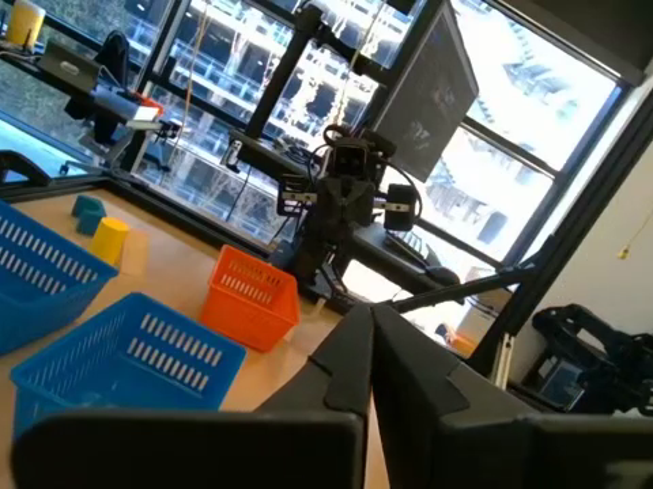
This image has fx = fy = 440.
how far apart the surface at column 635, row 78 and the surface at column 630, row 322
(A) 1.10 meters
(B) 1.65 meters
(B) 1.65 meters
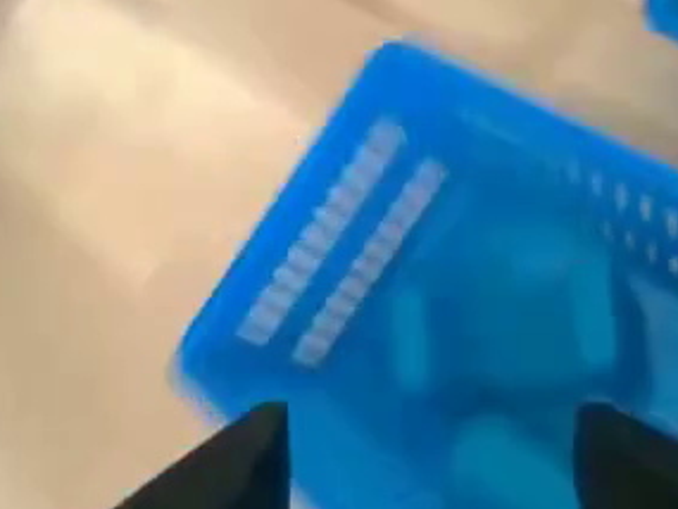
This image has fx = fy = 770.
how far apart the surface at column 10, row 110 and the surface at column 186, row 338
(A) 0.24 meters
(B) 0.10 meters
(C) 0.15 meters
(A) 0.24 meters
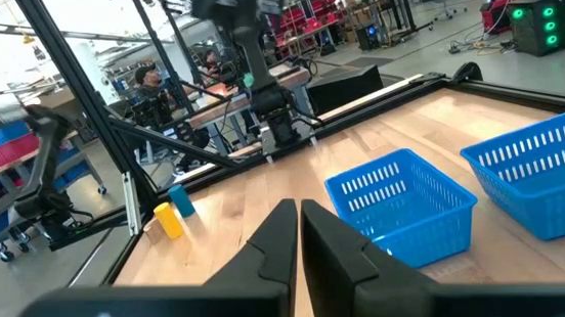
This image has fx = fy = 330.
how far apart the surface at column 270, row 7 and the surface at column 494, row 267
(A) 0.46 meters
(B) 0.24 meters
(A) 0.46 meters
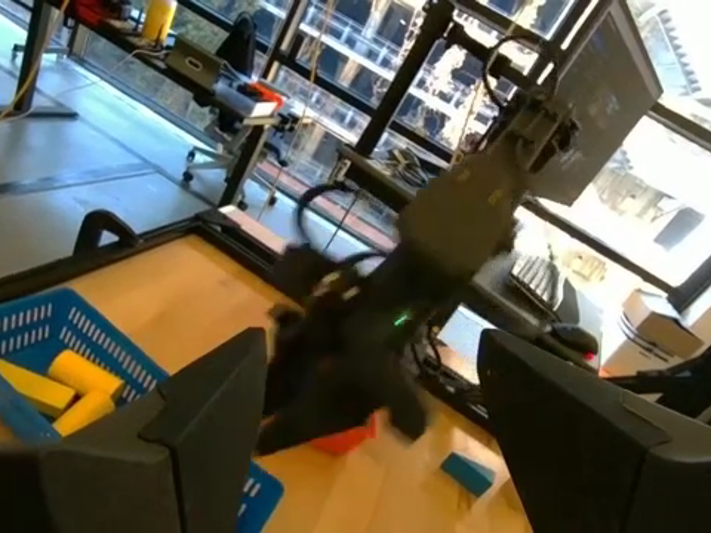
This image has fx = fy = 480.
how far apart the surface at column 627, row 89 and the surface at column 145, row 55
(A) 1.81 meters
(B) 1.18 meters
(A) 1.81 meters
